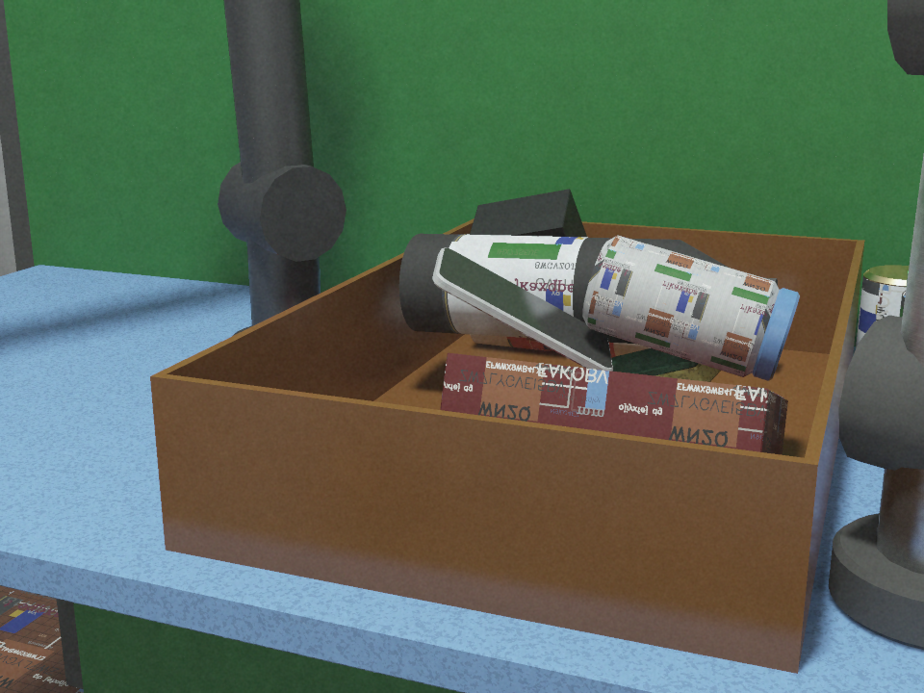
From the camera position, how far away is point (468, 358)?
0.729m

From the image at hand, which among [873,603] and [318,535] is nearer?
[873,603]

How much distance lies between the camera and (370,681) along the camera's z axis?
1.535m

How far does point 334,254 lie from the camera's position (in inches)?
54.08

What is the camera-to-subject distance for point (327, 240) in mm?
1037

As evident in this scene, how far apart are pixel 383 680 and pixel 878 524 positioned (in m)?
0.992

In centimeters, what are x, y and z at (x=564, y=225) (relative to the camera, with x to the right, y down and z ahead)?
(9.6, -11.3, 104.9)

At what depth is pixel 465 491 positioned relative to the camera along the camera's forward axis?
0.641 metres

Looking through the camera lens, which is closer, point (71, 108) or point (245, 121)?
point (245, 121)

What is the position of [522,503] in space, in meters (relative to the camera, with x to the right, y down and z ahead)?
(0.034, 0.088, 0.630)

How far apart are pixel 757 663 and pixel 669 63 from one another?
2.392 feet

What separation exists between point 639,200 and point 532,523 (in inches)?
25.82

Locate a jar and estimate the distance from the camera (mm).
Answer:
[689,308], 800 mm

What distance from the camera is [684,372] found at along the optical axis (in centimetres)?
85.2

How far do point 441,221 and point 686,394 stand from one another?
2.204ft

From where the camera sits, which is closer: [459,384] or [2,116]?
[459,384]

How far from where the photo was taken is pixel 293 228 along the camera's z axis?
1.014 m

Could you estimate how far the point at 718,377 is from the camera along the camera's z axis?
1.063 meters
